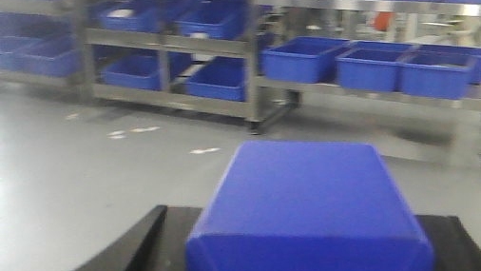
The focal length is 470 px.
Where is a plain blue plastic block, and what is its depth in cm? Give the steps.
Pixel: (309, 253)
Endpoints: (187, 264), (432, 268)
Size in the image = √((432 − 187)² + (268 − 264)²) = 245 px
Actual size ≈ 4.3 cm
Distance from the camera = focal length × actual size ÷ size in the image = 470 × 4.3 ÷ 245 = 8.2 cm
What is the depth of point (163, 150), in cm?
263.3
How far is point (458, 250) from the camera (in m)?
0.10
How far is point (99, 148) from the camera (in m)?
2.66
